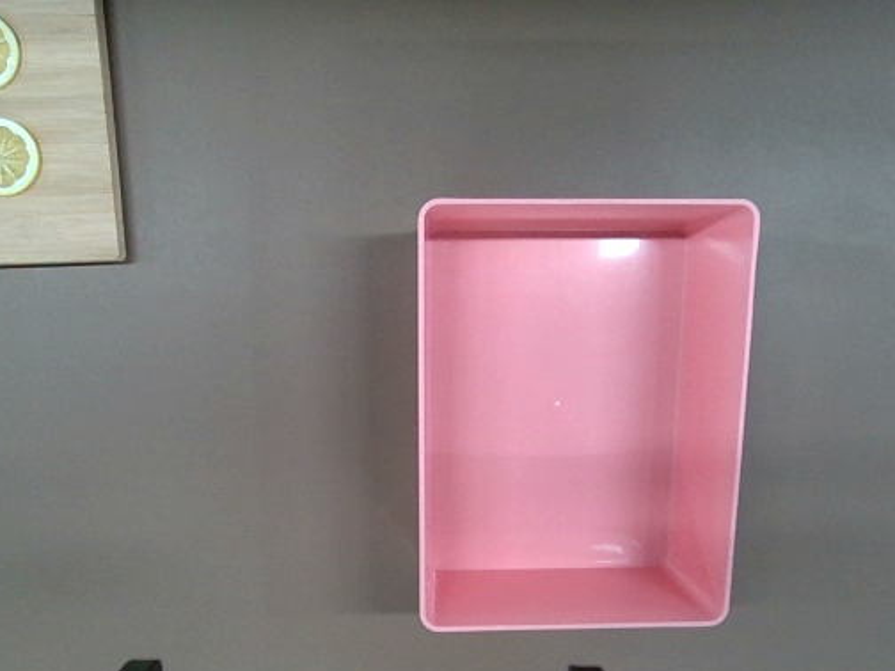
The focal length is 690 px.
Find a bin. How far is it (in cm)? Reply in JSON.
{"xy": [581, 418], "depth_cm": 60.2}
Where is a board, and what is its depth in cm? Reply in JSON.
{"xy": [71, 199], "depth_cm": 54.9}
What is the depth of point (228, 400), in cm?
59.3
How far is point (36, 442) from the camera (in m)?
0.60
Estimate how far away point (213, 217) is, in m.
0.57
